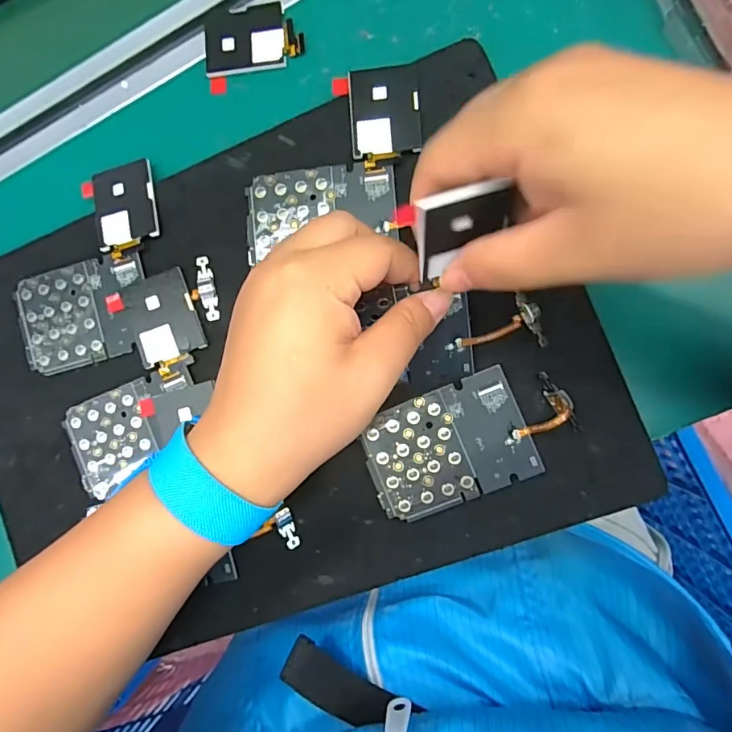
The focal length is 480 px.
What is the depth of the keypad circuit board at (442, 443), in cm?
23.7
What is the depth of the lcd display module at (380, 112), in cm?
24.8
